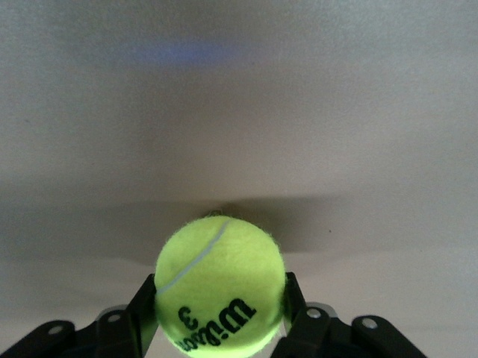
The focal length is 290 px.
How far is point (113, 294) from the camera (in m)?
0.192
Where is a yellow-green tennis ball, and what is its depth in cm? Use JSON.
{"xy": [219, 277], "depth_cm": 11.9}
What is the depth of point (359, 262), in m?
0.177
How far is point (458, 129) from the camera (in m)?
0.129
